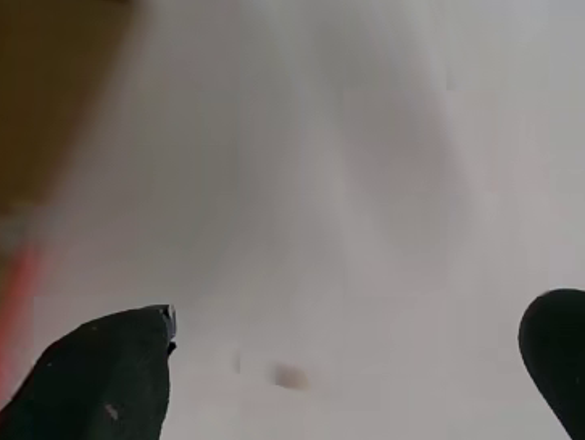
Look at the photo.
Pick the farther one: the spot at pixel (x=86, y=363) or the spot at pixel (x=355, y=339). Answer: The spot at pixel (x=355, y=339)
From where this photo was taken, how far away is the spot at pixel (x=300, y=129)? In m, please. Answer: Roughly 0.173 meters
How far off is the spot at pixel (x=300, y=129) from the spot at pixel (x=344, y=231)? In m, please. Answer: Roughly 0.030 meters
